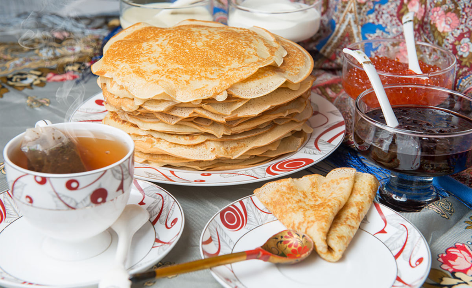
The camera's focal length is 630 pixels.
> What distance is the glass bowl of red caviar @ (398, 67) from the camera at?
0.670 meters from the camera.
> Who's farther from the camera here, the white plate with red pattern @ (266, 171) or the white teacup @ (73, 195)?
The farther one is the white plate with red pattern.
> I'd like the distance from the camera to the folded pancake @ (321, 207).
Roughly 0.476 meters from the viewpoint.
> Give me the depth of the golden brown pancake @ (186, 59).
Estimated at 0.560 meters.
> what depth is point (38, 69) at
The camera is 0.858 meters from point (38, 69).
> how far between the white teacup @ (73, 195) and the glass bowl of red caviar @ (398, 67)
About 0.393 meters.
